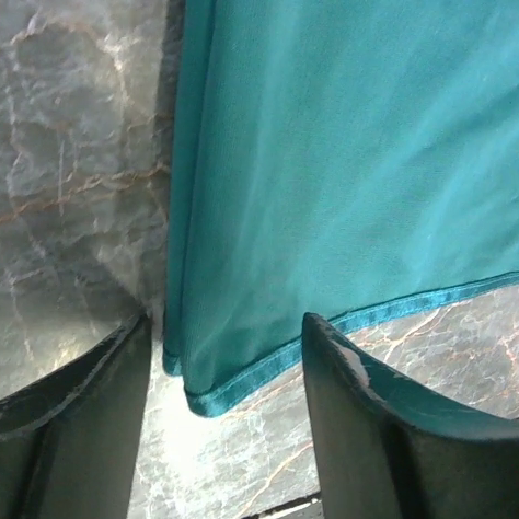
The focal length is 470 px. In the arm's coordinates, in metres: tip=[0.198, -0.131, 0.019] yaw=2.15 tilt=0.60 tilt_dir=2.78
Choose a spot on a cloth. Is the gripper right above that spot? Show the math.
Cloth: at (398, 128)
Where the gripper would land: (222, 321)
Gap right in the picture ≈ 0.071 m
Gap up in the picture ≈ 0.050 m
Picture right, in the arm's axes = (cos(yaw), sin(yaw)) = (cos(2.15), sin(2.15)) = (-0.547, 0.837)
Picture up, in the arm's axes = (-sin(yaw), cos(yaw)) = (-0.837, -0.547)
Move = gap right * picture right + gap up * picture up = 0.071 * (-0.547, 0.837) + 0.050 * (-0.837, -0.547) = (-0.081, 0.032) m
Goal = tip + move = (0.198, -0.131) + (-0.081, 0.032) = (0.117, -0.099) m
Distance to move = sqrt((-0.081)^2 + 0.032^2) = 0.087 m
Lined up (within 0.02 m)? 0.087 >= 0.02, so no
